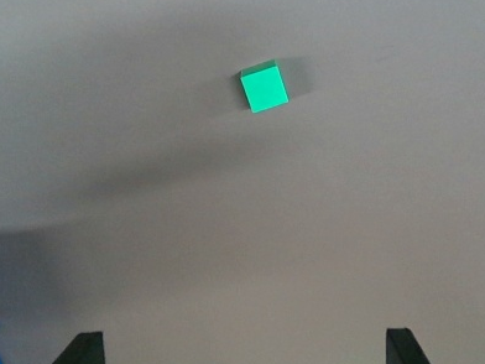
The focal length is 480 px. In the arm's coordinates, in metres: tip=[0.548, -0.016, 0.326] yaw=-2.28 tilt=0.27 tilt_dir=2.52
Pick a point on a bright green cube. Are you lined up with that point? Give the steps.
Bright green cube: pixel (262, 81)
Spot straight below the gripper: (253, 107)
Offset right in the picture ≈ 0.008 m
Offset up in the picture ≈ 0.024 m
Picture right, in the arm's axes = (cos(yaw), sin(yaw)) = (cos(-2.28), sin(-2.28)) = (-0.651, -0.759)
Picture up, in the arm's axes = (-sin(yaw), cos(yaw)) = (0.759, -0.651)
Move = offset right * picture right + offset up * picture up = 0.008 * (-0.651, -0.759) + 0.024 * (0.759, -0.651) = (0.013, -0.022) m
Goal = tip + move = (0.548, -0.016) + (0.013, -0.022) = (0.561, -0.038) m
Distance to move = sqrt(0.013^2 + (-0.022)^2) = 0.026 m
Lined up (within 0.02 m)? 0.026 >= 0.02, so no
